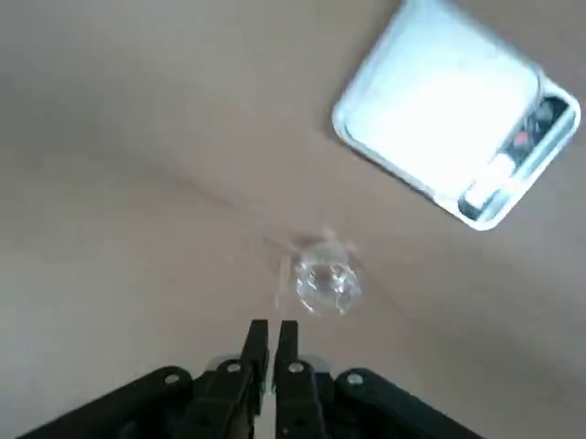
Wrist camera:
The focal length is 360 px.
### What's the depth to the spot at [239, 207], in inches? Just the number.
15.5

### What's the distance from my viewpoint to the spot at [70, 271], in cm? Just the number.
42.2

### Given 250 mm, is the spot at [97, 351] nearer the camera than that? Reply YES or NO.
NO

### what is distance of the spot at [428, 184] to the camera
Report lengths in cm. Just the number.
34.4

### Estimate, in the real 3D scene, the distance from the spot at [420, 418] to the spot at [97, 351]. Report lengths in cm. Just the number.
47.7

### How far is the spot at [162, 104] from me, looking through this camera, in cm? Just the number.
36.6

